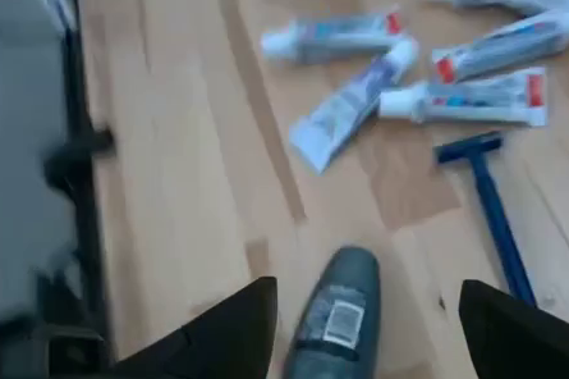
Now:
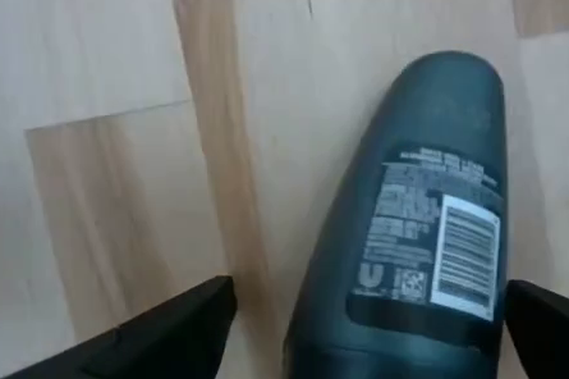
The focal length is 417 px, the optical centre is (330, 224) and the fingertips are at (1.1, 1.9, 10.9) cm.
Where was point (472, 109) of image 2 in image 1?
[355, 267]
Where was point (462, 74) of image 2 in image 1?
[352, 255]
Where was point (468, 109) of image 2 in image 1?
[353, 267]
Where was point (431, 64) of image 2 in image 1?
[341, 252]
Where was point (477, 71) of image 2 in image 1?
[359, 253]
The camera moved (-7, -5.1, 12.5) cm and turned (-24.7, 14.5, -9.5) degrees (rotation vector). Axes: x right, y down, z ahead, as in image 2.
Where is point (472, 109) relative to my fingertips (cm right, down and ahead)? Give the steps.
Match in image 1: (355, 267)
Lens distortion: small
With the camera's turn undone = (355, 267) rotated by (24.7, -14.5, 9.5) degrees = (254, 75)
Shift in x = 254 - 472 = -218 px
Pixels from centre = 254 - 330 = -76 px
Depth = (focal length * move right - pixels from centre * move ahead) / shift = (417 * (-7) - (-76) * 12.5) / (-218) = (-2919 - (-950)) / (-218) = -1969 / (-218) = 9.0 cm
Right of the camera = (x - centre x) * depth / focal length = (472 - 330) * 9.0 / 417 = 3.1 cm
Down from the camera = (y - centre y) * depth / focal length = (109 - 224) * 9.0 / 417 = -2.5 cm
Offset = (right, down, depth) - fingertips = (3.1, -2.5, 9.0) - (1.1, 1.9, 10.9) = (2.0, -4.4, -1.9) cm
Would the fingertips close on that exact spot? no
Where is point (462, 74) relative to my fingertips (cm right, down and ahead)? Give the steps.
Match in image 1: (352, 255)
Lens distortion: small
With the camera's turn undone = (352, 255) rotated by (24.7, -14.5, 9.5) degrees = (252, 61)
Shift in x = 252 - 462 = -210 px
Pixels from centre = 252 - 330 = -78 px
Depth = (focal length * move right - pixels from centre * move ahead) / shift = (417 * (-7) - (-78) * 12.5) / (-210) = (-2919 - (-975)) / (-210) = -1944 / (-210) = 9.3 cm
Right of the camera = (x - centre x) * depth / focal length = (462 - 330) * 9.3 / 417 = 2.9 cm
Down from the camera = (y - centre y) * depth / focal length = (74 - 224) * 9.3 / 417 = -3.3 cm
Offset = (right, down, depth) - fingertips = (2.9, -3.3, 9.3) - (1.1, 1.9, 10.9) = (1.8, -5.2, -1.6) cm
Would the fingertips close on that exact spot? no
